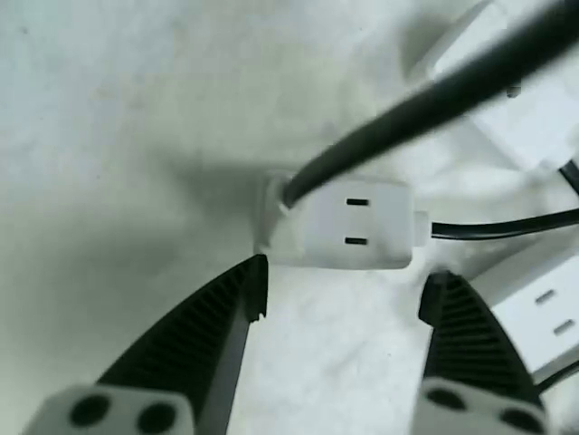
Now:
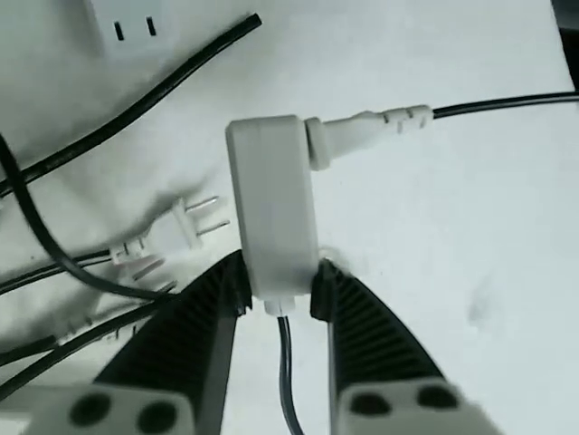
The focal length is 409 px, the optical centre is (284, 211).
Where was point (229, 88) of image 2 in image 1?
out of view
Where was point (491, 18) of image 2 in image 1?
out of view
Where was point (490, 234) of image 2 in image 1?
out of view
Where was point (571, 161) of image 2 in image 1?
out of view
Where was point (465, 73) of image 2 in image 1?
out of view
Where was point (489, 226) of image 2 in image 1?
out of view
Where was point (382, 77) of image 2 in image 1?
out of view
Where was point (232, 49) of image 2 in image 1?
out of view
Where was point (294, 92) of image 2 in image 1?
out of view
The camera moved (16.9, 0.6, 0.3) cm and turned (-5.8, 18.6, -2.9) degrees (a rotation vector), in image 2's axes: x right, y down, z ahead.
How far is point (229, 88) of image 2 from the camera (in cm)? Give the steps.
In image 1: out of view, so can't triangulate
Depth by eye ≈ 19.9 cm
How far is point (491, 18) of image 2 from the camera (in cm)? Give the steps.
In image 1: out of view, so can't triangulate
Depth by eye ≈ 24.4 cm
